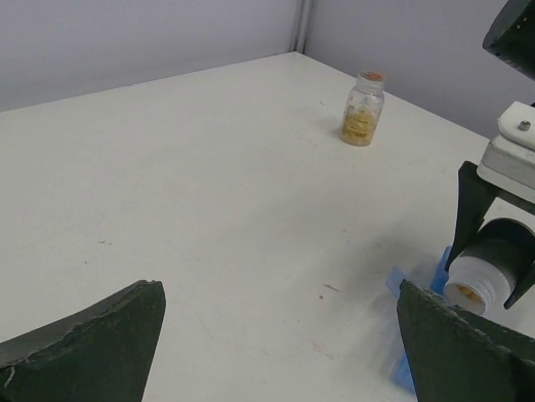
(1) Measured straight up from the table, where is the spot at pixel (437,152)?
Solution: 0.0 inches
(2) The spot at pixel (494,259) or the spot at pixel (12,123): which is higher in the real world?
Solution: the spot at pixel (494,259)
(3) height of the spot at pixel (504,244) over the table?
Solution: 3.4 inches
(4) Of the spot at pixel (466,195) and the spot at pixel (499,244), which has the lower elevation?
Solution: the spot at pixel (499,244)
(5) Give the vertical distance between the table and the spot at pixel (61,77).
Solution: 0.7 inches
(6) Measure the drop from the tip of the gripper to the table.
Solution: 6.4 inches
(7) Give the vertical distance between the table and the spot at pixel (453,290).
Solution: 1.9 inches
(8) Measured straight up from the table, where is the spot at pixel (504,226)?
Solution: 3.4 inches
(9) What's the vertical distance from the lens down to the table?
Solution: 10.8 inches
